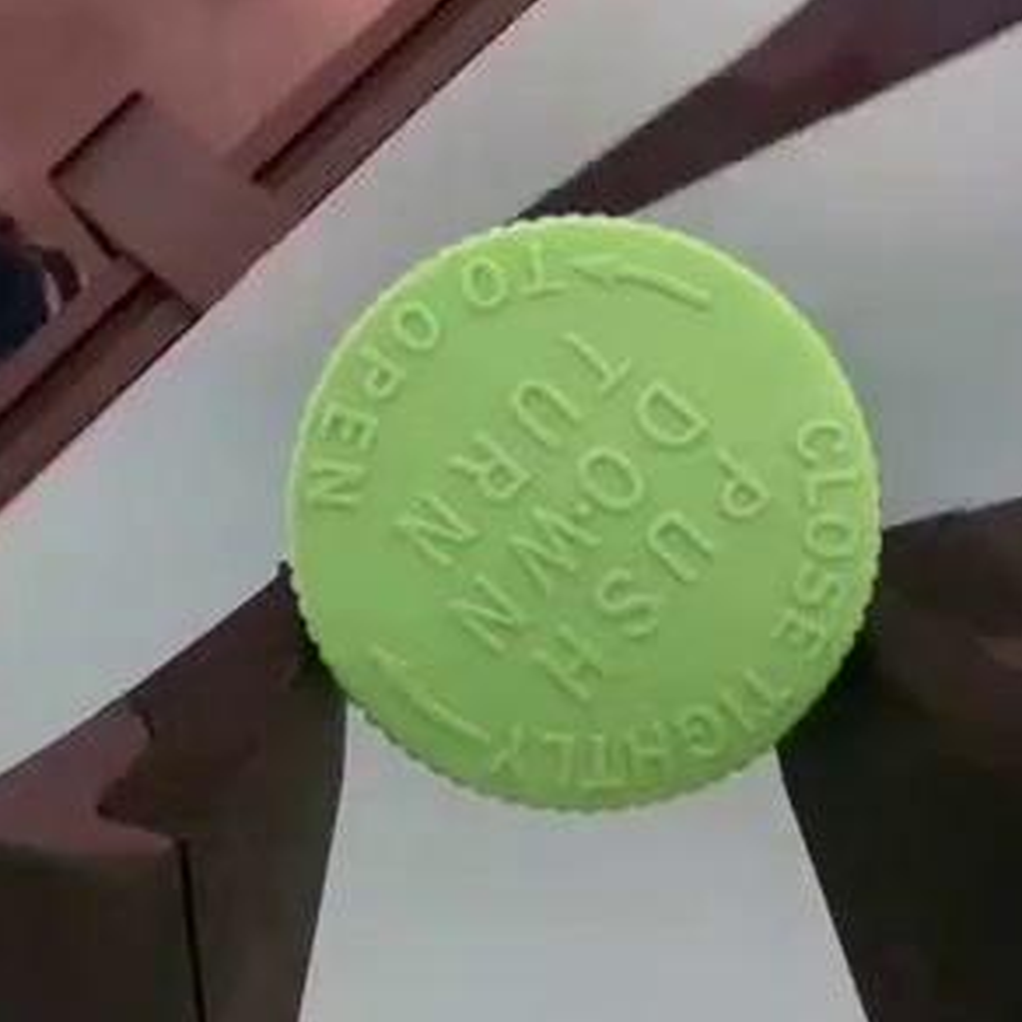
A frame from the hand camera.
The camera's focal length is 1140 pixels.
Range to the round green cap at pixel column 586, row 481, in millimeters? The round green cap at pixel column 586, row 481 is at a depth of 82 mm.
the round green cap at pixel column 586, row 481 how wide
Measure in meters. To grasp the round green cap at pixel column 586, row 481, the gripper must open about 0.04 m.
